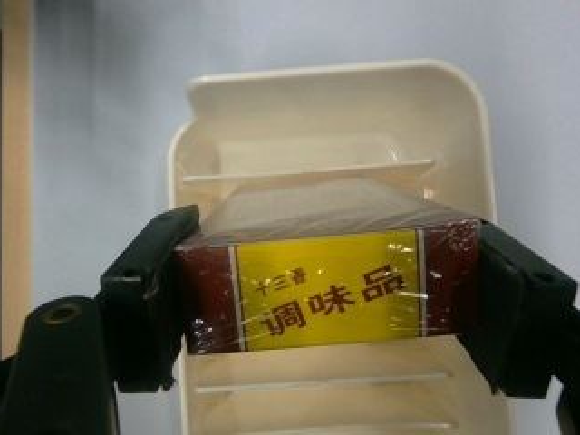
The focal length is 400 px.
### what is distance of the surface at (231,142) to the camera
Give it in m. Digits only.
0.241

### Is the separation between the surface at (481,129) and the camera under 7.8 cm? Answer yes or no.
No

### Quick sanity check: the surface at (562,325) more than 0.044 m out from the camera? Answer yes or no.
Yes

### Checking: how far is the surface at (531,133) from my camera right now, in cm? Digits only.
25.5

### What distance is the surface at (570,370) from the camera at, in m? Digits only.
0.070

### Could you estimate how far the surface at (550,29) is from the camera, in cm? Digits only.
25.7

